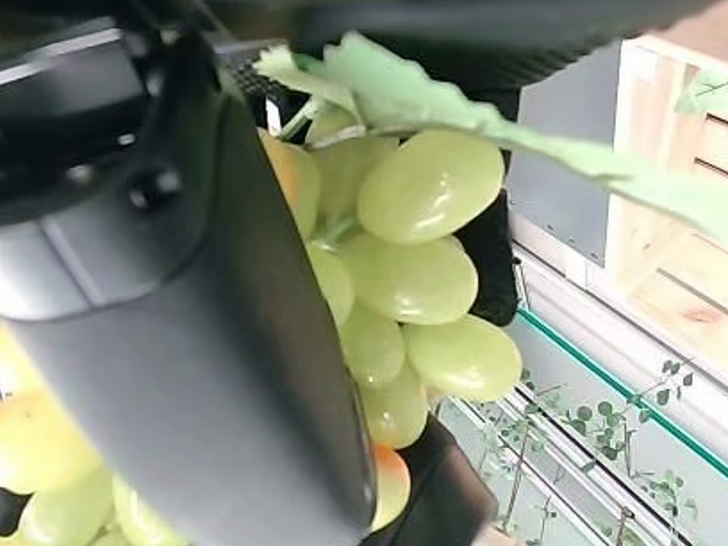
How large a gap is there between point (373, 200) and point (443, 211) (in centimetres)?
1.4

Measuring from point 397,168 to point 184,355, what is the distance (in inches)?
2.63

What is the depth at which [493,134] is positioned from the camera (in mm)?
109

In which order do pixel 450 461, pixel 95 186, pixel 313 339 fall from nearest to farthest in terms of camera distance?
pixel 95 186 < pixel 313 339 < pixel 450 461

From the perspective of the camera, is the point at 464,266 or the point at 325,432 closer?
the point at 325,432

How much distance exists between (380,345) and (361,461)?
0.039 metres

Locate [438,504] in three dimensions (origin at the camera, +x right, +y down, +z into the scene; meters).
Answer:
(0.020, 0.065, 0.155)

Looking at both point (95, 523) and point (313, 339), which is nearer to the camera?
point (313, 339)

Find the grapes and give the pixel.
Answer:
[416,275]

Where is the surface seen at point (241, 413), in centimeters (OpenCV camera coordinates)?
(-1.4, 1.6, 6.1)

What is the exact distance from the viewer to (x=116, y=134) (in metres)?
0.050

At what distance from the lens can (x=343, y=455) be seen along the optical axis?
76mm

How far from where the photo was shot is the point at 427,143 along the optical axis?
0.354 feet

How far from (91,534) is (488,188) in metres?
0.120

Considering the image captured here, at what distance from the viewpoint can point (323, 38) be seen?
2.51 inches

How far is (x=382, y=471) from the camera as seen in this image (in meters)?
0.140

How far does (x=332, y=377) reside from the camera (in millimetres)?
75

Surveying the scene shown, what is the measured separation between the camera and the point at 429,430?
16.1 cm
